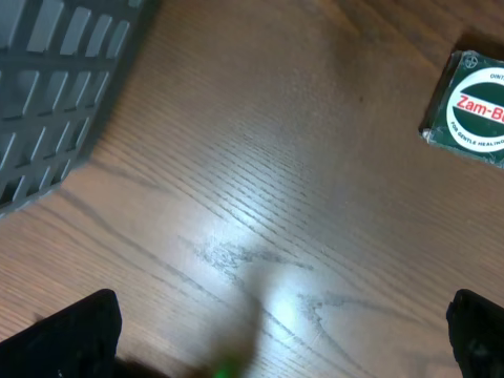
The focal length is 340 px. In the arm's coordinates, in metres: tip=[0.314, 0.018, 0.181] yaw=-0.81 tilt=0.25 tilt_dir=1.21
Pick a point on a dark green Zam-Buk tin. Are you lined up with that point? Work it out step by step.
Dark green Zam-Buk tin: at (494, 93)
Spot straight below the gripper: (305, 176)
Gap right in the image ≈ 0.125 m
Gap up in the image ≈ 0.067 m
Image right, in the arm's axes = (cos(yaw), sin(yaw)) = (cos(-0.81), sin(-0.81)) = (0.689, -0.724)
Image up, in the arm's axes = (-sin(yaw), cos(yaw)) = (0.724, 0.689)
Move = gap right · image right + gap up · image up = 0.125 · (0.689, -0.724) + 0.067 · (0.724, 0.689) = (0.135, -0.044) m
New position = tip + move = (0.314, 0.018) + (0.135, -0.044) = (0.449, -0.026) m
Length of the move = √(0.135² + (-0.044)²) = 0.142 m
Lined up (within 0.02 m)? 0.142 ≥ 0.02, so no
